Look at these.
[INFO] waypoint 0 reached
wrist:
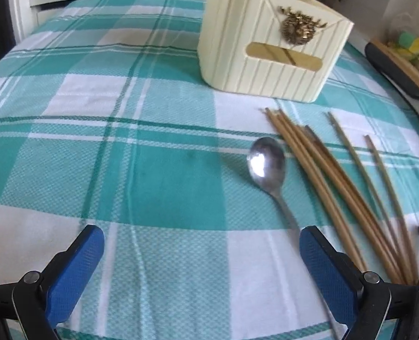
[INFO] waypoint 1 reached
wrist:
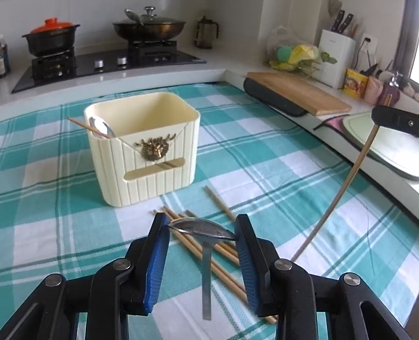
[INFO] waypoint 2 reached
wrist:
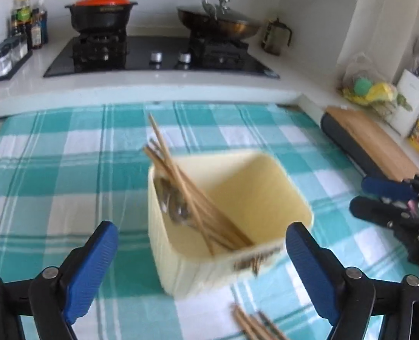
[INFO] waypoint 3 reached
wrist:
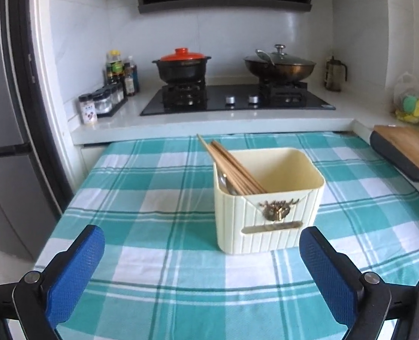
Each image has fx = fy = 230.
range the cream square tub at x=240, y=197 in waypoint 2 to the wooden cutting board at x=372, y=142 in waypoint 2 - 45.1 cm
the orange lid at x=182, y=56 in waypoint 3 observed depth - 83.7 cm
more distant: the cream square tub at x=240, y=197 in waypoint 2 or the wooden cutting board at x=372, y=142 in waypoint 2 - the wooden cutting board
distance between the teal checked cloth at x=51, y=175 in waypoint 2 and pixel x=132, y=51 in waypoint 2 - 53.4 cm
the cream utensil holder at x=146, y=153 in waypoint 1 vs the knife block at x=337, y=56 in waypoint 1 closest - the cream utensil holder
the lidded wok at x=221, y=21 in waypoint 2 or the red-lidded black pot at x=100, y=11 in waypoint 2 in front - the red-lidded black pot
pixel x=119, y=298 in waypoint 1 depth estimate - 6.2 cm
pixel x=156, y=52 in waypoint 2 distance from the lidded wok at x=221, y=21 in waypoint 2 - 22.6 cm
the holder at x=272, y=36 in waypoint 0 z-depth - 19.7 cm
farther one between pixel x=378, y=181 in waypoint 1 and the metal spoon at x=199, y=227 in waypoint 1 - pixel x=378, y=181 in waypoint 1
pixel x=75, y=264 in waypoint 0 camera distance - 7.7 cm
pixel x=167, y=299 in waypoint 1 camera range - 23.9 cm
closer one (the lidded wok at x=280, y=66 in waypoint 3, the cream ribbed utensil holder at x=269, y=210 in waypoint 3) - the cream ribbed utensil holder
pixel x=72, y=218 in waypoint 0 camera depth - 13.4 cm
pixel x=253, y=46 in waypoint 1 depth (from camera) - 94.7 cm
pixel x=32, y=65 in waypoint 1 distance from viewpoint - 61.8 cm
